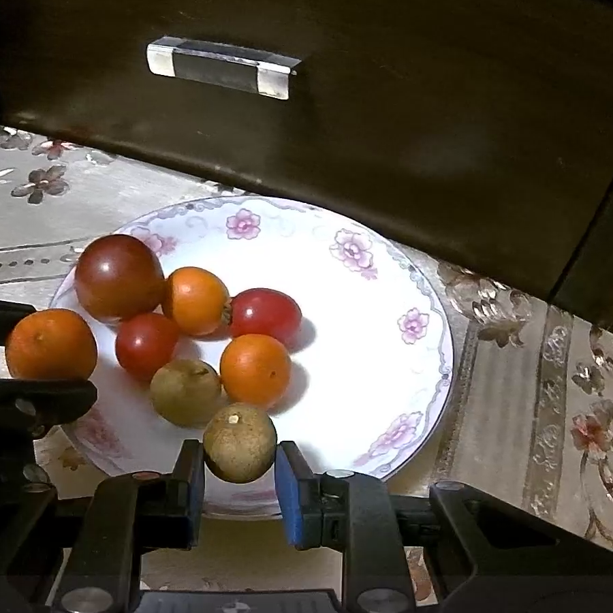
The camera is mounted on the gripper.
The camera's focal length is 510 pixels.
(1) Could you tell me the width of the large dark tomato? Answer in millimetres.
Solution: 40
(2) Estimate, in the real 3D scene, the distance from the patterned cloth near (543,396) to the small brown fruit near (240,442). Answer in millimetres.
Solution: 184
